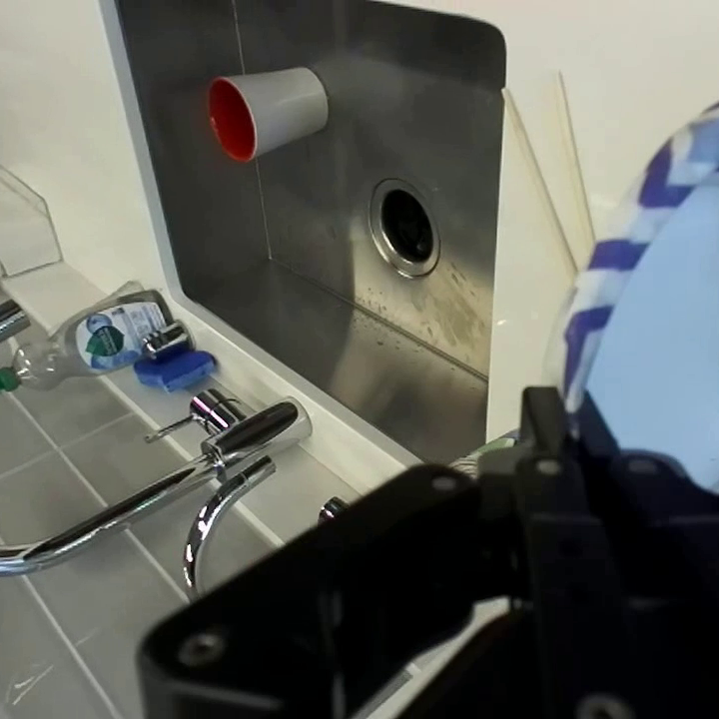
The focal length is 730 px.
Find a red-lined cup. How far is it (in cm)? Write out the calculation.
Location: (269, 106)
Edges: (210, 122), (327, 107)
Size in the image = √((327 - 210)² + (122 - 107)²) = 118 px
Physical size ≈ 13.4 cm
Distance from the camera = focal length · physical size / size in the image = 730 · 13.4 / 118 = 82.9 cm
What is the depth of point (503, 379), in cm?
54.8
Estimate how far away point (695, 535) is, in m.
0.100
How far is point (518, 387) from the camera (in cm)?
53.7
